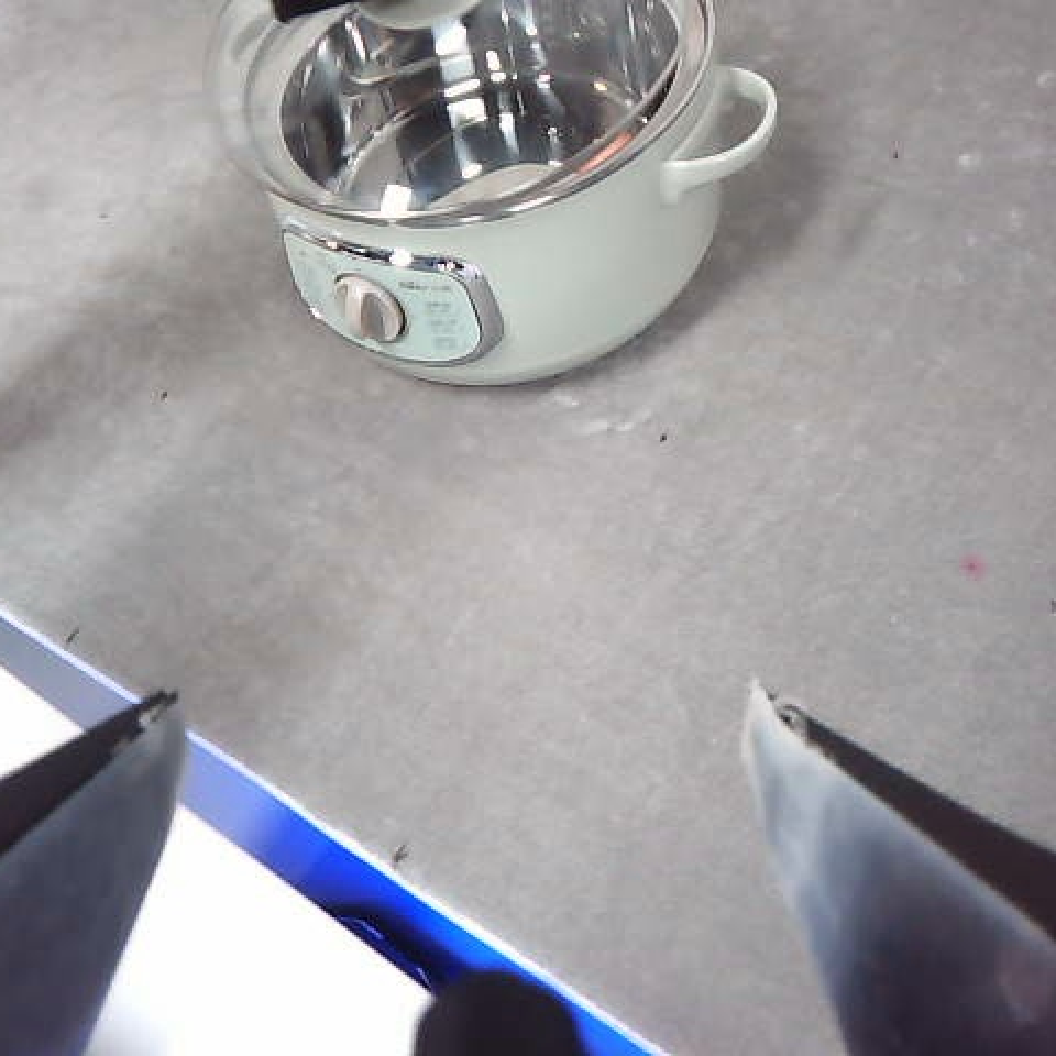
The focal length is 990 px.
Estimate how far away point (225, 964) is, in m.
0.430
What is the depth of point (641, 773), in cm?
43.5
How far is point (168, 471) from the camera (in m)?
0.565
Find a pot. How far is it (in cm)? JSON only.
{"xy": [577, 289], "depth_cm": 47.7}
